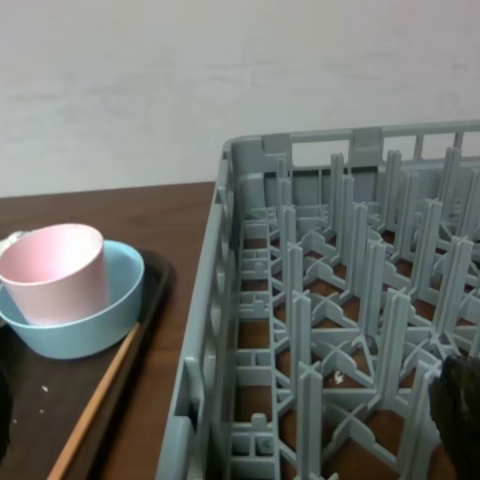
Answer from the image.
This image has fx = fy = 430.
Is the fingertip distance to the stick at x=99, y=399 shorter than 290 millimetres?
Yep.
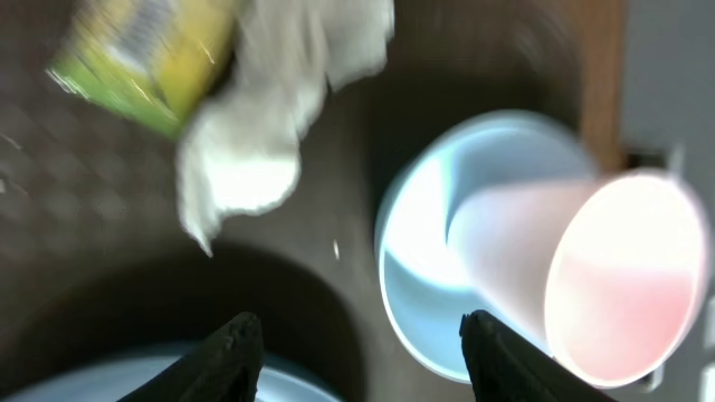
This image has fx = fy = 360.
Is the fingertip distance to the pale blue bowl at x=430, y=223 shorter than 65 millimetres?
Nope.
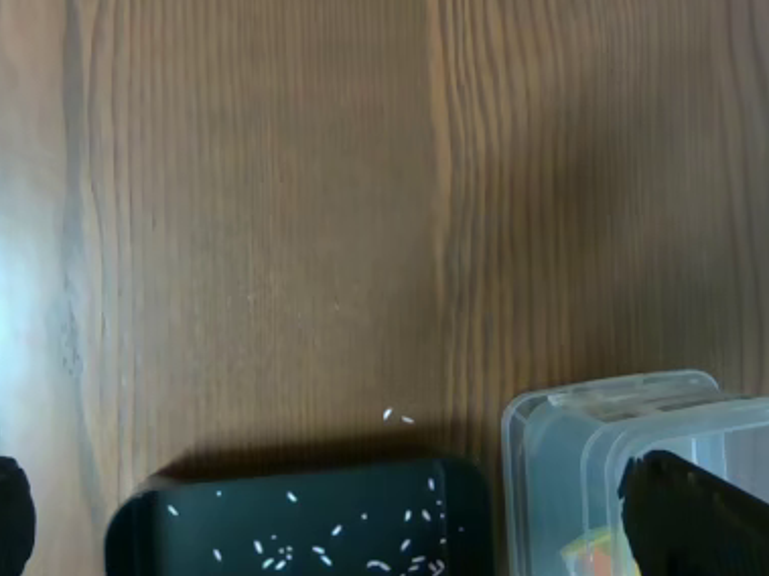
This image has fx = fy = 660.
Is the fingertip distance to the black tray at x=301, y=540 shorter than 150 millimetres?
Nope.
